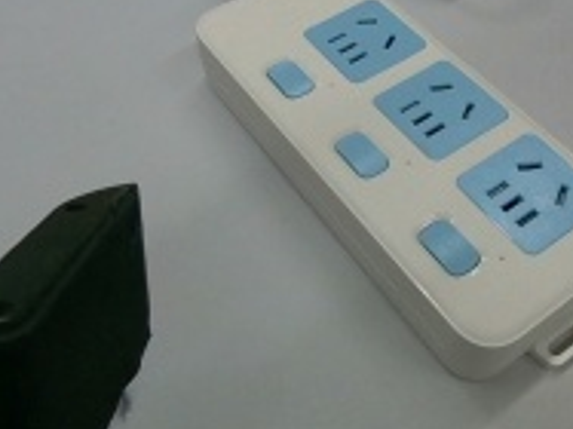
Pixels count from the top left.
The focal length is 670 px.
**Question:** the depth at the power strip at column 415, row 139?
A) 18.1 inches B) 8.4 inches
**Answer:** B

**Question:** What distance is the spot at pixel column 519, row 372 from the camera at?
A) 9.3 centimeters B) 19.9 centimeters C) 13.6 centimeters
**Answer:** B

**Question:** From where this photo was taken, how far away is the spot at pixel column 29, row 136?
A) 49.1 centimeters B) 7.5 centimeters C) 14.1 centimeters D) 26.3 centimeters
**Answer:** D

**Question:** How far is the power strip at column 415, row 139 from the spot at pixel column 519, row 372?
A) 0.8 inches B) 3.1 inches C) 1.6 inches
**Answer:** B

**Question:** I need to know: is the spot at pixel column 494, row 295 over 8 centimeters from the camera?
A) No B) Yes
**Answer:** B

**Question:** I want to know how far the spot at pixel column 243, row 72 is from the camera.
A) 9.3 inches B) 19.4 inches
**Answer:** A

